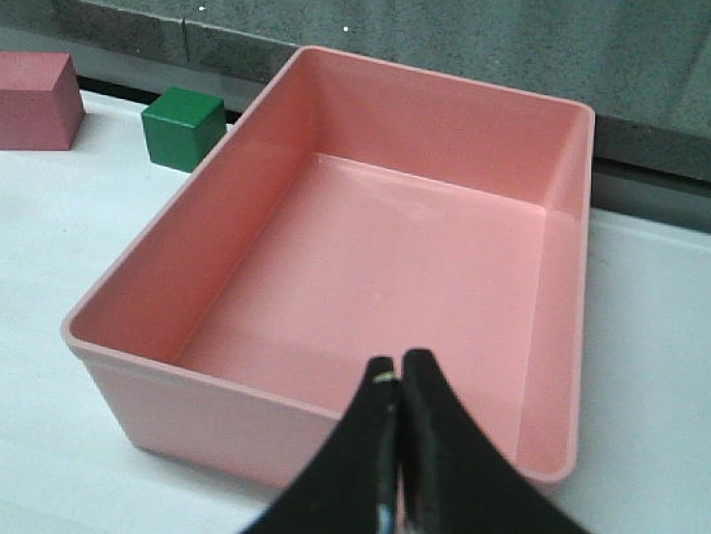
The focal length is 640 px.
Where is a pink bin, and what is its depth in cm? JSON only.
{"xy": [180, 378], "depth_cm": 28.7}
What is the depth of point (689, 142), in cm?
50.6
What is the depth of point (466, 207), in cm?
54.9
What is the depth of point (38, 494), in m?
0.341
